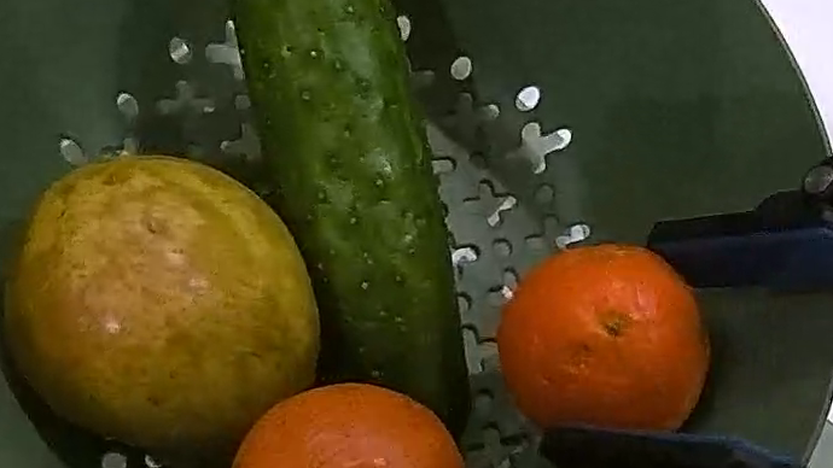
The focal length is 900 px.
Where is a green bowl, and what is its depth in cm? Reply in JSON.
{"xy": [603, 80], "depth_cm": 22.7}
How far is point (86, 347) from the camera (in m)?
0.163
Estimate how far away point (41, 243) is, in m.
0.169
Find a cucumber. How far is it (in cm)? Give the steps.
Pixel: (342, 128)
Endpoints: (263, 150), (422, 114)
Apparent size = √((422 - 263)² + (150 - 114)²) = 163 px
Actual size ≈ 3.6 cm
Depth = focal length × actual size / apparent size = 900 × 3.6 / 163 = 19.9 cm
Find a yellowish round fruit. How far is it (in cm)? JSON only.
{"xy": [161, 314], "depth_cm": 16.2}
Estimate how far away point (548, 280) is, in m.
0.182
